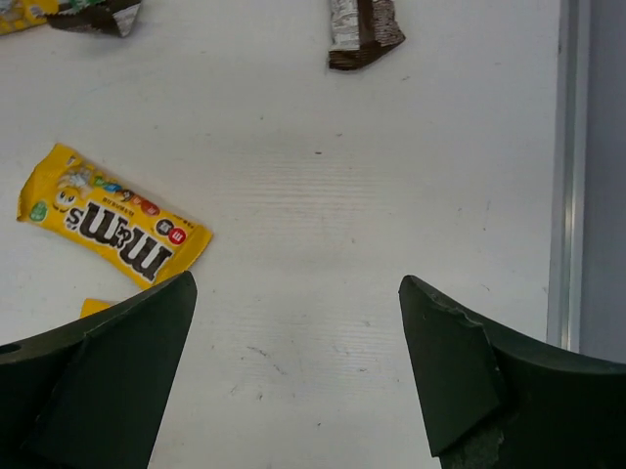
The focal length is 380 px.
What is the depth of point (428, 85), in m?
0.302
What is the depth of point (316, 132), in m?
0.299
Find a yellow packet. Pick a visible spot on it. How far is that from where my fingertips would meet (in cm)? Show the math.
Where the fingertips would meet: at (297, 283), depth ≈ 14.9 cm
Yellow packet: at (68, 197), depth ≈ 27.1 cm
Ahead = object depth - fingertip depth = 27.1 - 14.9 = 12.2 cm
Right of the fingertips ≈ -16.8 cm
Down from the fingertips ≈ -4.7 cm
Total distance = sqrt(ahead^2 + right^2 + down^2) = sqrt(12.2^2 + (-16.8)^2 + (-4.7)^2) = 21.3 cm
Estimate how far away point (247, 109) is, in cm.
29.7
